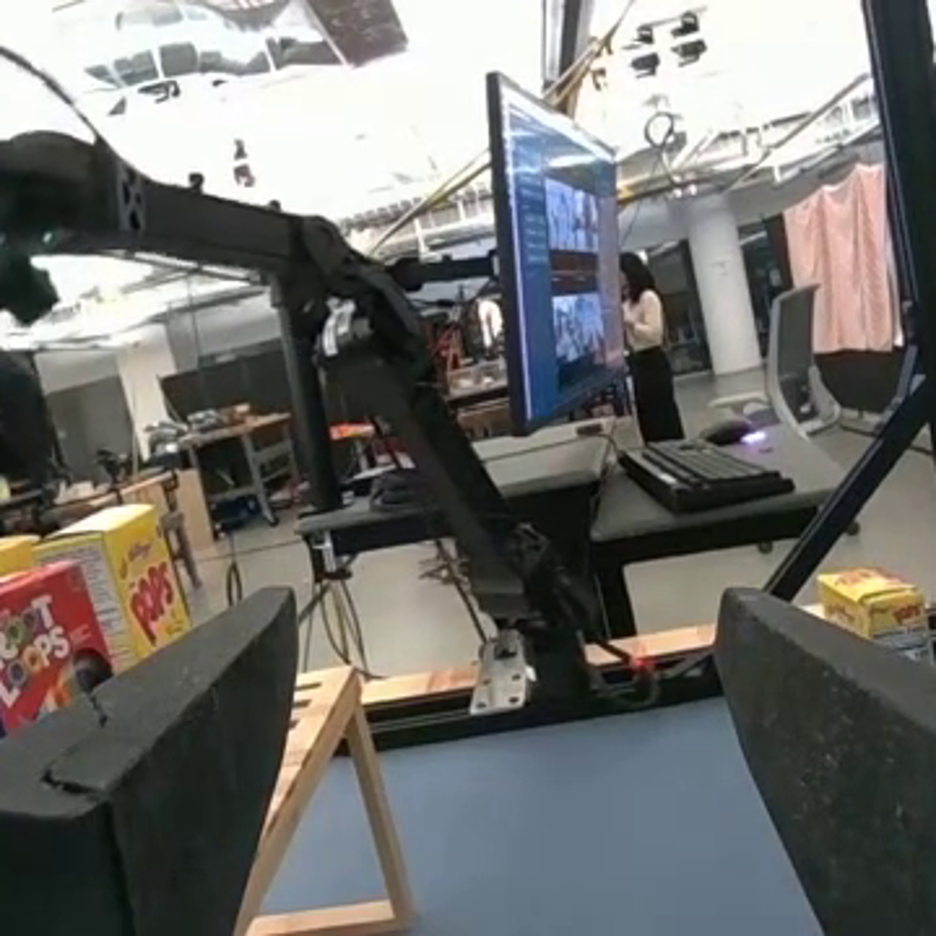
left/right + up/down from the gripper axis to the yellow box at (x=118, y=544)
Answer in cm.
Shift 16.9cm to the left and 12.1cm down.
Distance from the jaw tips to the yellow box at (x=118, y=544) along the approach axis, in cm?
The yellow box at (x=118, y=544) is 28.7cm ahead.
